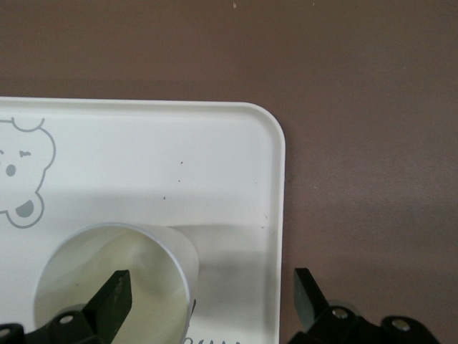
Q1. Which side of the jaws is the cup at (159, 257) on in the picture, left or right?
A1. Left.

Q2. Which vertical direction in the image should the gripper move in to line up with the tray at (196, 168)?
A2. Up.

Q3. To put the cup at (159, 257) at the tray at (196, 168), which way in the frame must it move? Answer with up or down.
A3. Up.

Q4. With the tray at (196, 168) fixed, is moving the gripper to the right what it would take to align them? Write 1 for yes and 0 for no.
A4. 0

